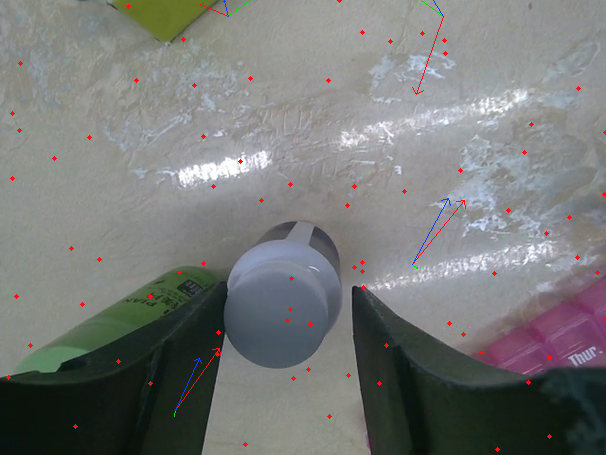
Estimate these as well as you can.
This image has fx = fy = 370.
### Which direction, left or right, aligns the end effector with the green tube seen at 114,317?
Left

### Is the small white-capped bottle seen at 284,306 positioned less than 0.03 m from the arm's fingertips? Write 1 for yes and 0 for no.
1

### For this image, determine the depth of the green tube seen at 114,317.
0.148 m

